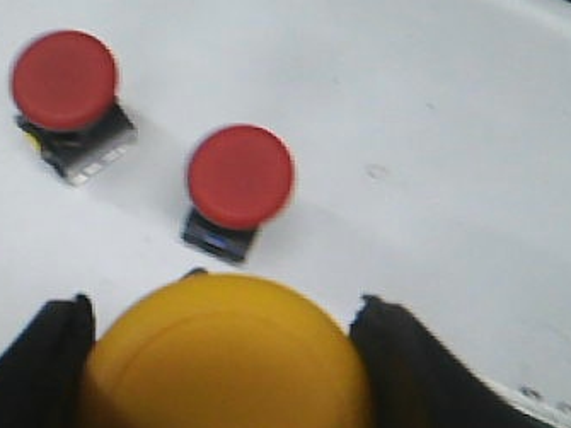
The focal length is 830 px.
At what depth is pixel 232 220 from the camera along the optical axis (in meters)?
0.287

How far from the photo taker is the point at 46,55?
0.291 m

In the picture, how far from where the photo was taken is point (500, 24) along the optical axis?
399 mm

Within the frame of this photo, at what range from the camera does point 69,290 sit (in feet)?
1.135

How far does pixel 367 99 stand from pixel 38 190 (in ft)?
0.499

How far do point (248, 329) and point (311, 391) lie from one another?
0.036 ft

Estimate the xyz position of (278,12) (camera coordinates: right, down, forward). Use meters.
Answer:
(-0.003, -0.094, 0.387)

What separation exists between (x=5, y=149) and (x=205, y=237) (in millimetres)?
102

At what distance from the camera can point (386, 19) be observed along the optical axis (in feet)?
1.287

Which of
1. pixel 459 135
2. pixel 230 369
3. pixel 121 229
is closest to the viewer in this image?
pixel 230 369

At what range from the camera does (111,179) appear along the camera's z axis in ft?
1.178

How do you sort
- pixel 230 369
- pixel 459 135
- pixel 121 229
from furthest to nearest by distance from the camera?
1. pixel 459 135
2. pixel 121 229
3. pixel 230 369

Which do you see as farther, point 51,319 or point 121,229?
point 121,229

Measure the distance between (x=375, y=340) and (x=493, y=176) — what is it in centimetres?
27.6

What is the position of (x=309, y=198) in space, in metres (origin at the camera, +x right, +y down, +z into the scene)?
(0.010, -0.007, 0.368)

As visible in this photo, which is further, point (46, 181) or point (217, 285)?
point (46, 181)

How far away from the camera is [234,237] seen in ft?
1.054

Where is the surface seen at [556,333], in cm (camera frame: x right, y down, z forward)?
(11.3, 5.0, 36.7)

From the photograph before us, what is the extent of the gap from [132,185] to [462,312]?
5.96 inches

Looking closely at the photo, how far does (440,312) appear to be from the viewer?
36.3cm

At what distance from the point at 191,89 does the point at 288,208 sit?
0.070 m

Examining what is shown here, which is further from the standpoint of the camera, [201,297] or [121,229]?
[121,229]

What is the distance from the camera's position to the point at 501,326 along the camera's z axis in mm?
365
